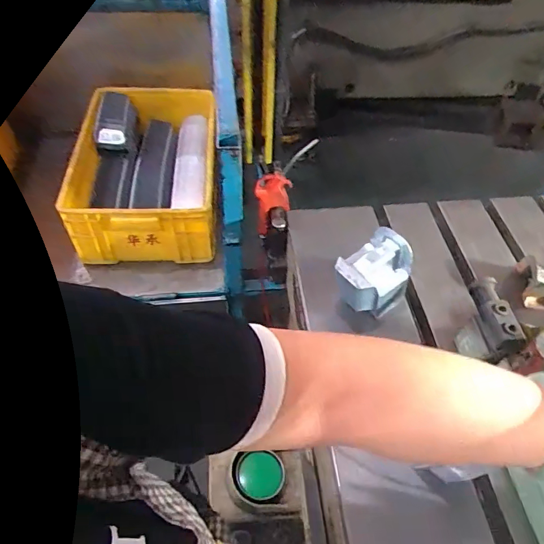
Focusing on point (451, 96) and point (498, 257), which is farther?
point (451, 96)

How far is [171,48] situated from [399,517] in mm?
1135

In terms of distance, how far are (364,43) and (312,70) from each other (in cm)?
24.6

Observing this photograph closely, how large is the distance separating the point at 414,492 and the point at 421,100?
2.032 metres

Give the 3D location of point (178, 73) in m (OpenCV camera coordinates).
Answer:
(-0.255, -0.540, 1.207)

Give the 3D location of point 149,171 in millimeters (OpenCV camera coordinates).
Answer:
(-316, -258, 1140)

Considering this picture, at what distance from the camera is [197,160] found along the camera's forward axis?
3.467 ft

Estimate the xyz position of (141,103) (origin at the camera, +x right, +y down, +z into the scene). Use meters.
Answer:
(-0.338, -0.435, 1.143)

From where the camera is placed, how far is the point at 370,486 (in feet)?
1.767

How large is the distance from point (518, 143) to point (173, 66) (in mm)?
1782

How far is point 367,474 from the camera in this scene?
544mm

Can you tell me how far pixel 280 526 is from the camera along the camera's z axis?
617 millimetres

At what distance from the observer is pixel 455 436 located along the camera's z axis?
29.6cm

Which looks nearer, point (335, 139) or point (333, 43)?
point (333, 43)

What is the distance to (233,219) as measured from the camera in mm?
815

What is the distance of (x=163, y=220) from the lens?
909 mm

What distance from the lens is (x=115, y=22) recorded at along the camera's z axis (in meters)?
1.093

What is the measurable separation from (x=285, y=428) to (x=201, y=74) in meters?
1.121

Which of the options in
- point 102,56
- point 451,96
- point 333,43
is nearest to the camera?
point 102,56

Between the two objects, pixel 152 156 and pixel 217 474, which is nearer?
pixel 217 474

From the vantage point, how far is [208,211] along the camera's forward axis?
89.4 cm

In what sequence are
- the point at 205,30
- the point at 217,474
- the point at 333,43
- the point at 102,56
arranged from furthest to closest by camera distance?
the point at 333,43
the point at 102,56
the point at 205,30
the point at 217,474

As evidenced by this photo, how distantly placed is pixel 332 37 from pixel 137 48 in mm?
1026
